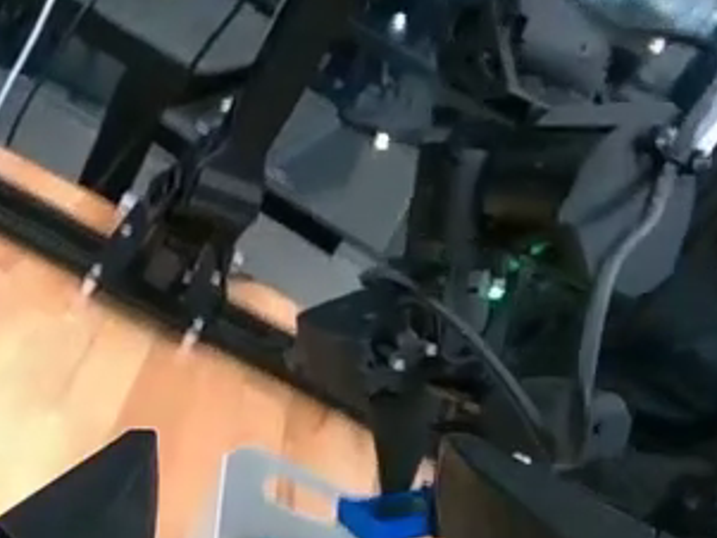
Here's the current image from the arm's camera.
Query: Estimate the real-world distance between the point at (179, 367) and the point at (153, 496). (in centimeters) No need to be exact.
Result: 61
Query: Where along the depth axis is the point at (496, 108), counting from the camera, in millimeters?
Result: 393
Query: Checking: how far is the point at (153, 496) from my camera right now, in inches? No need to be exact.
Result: 4
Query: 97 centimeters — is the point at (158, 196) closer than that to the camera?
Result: yes
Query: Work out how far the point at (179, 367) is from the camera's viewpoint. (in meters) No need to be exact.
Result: 0.68
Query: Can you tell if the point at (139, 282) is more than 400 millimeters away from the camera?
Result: yes
